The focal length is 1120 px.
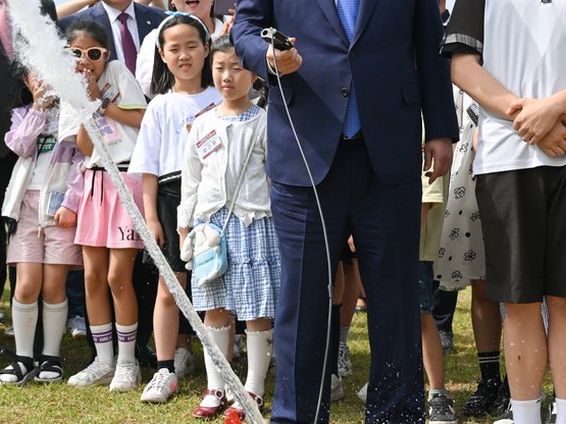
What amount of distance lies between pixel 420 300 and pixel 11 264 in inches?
113

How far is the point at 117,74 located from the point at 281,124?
6.65 feet

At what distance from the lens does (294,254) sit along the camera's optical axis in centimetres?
432

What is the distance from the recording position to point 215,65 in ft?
17.2

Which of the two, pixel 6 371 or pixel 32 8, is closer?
pixel 32 8

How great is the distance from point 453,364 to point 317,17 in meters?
2.84

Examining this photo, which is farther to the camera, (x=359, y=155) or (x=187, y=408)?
(x=187, y=408)

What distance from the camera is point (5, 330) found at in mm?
7516

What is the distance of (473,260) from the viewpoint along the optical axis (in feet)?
16.2

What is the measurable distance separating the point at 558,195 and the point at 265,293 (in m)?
1.54

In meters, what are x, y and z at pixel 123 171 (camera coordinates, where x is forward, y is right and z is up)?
(6.05, -0.85, 0.22)

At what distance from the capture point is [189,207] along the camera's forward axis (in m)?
5.38

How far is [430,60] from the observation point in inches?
170

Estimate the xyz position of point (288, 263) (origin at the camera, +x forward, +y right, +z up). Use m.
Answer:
(4.35, 0.02, -0.20)

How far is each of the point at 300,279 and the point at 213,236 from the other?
0.93 m

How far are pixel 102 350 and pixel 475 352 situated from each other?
2224 mm

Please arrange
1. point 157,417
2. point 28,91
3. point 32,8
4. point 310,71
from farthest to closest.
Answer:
point 28,91 > point 157,417 > point 310,71 > point 32,8

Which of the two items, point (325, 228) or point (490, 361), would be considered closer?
point (325, 228)

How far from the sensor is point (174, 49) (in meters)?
5.73

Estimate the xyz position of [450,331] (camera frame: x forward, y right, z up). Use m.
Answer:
(6.76, 1.01, -0.72)

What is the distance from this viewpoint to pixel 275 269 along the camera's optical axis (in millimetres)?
5172

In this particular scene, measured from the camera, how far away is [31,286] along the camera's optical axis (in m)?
6.03

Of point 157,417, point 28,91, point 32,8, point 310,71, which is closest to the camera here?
point 32,8
